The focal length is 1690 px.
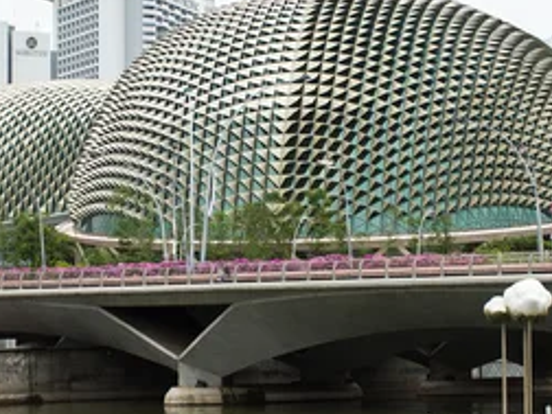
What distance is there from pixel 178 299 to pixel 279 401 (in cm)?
765

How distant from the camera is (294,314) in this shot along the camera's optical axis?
2831 inches

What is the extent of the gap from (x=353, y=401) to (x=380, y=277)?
45.0 feet

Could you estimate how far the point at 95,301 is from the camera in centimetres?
7929

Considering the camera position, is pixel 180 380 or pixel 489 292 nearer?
pixel 489 292

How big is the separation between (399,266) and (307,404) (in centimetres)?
1317

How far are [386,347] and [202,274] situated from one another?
1054 centimetres

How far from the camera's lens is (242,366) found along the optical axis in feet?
252

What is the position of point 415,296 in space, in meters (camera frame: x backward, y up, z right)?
(-67.15, -3.57, 5.53)

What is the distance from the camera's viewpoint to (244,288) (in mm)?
70418

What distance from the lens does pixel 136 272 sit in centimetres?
7840

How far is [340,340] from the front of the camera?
258 feet

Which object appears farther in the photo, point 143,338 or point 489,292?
point 143,338

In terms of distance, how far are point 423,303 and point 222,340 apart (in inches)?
446

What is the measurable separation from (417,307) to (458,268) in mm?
3898

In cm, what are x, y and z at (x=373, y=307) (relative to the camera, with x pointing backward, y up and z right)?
(-6936, -414, 400)

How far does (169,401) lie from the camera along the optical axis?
75.4 m

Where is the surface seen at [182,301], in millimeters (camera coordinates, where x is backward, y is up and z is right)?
(-75144, -4182, -4128)

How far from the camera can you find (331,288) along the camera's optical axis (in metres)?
68.2

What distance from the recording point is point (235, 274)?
71.8m
